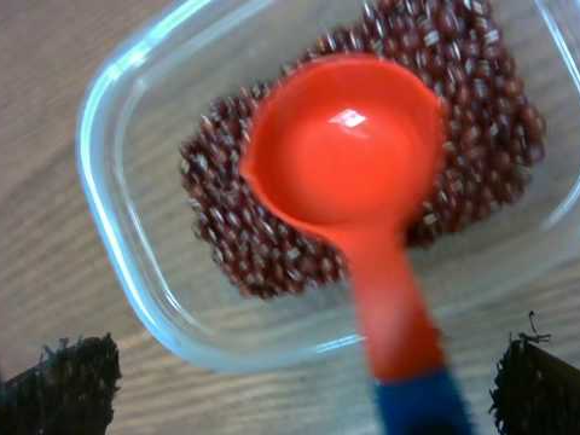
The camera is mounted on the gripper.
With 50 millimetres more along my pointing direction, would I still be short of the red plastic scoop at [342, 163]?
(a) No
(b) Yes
b
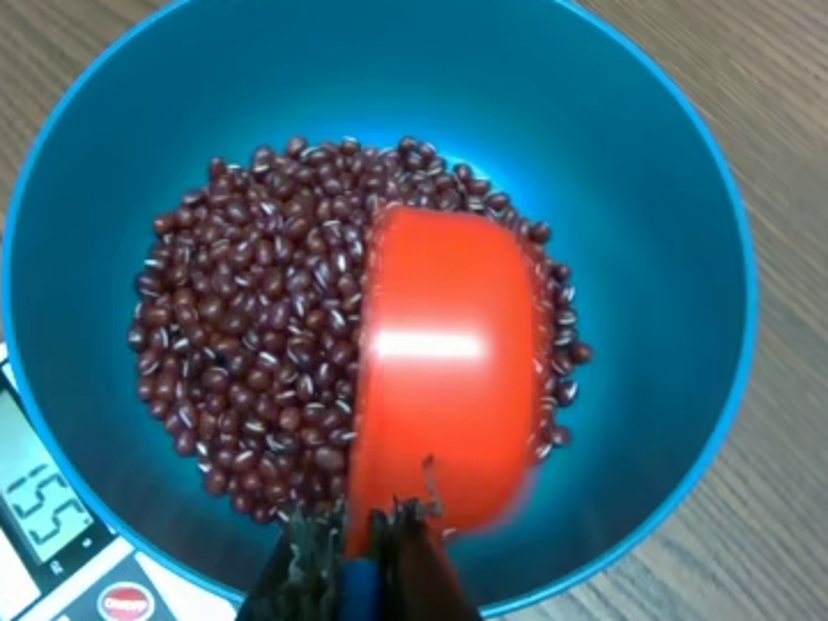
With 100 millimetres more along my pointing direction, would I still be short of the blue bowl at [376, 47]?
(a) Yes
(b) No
a
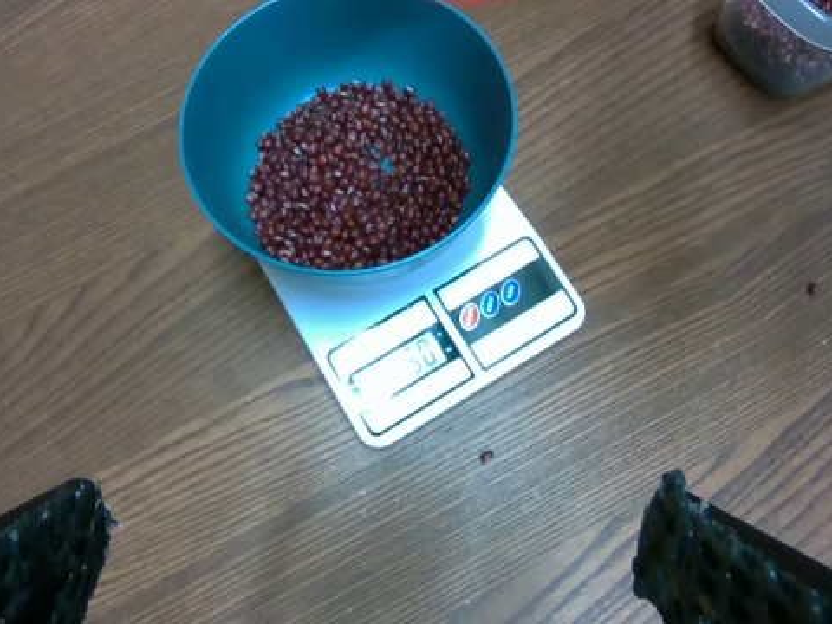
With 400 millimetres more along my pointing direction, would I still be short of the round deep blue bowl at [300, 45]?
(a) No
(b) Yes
a
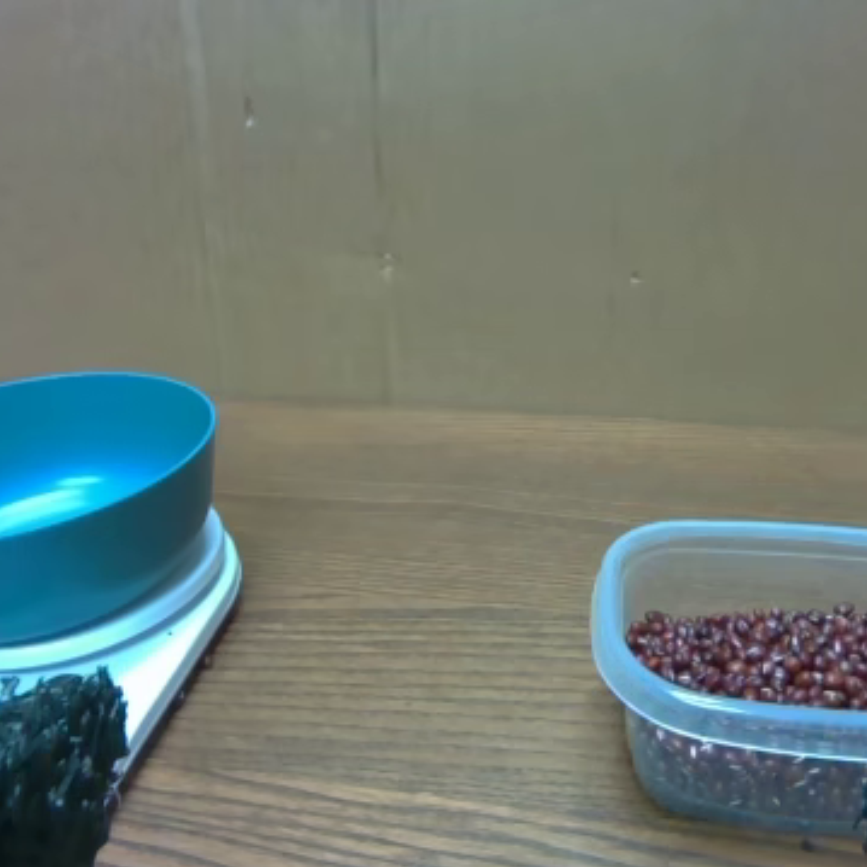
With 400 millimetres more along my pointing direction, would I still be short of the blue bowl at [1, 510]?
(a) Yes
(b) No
b
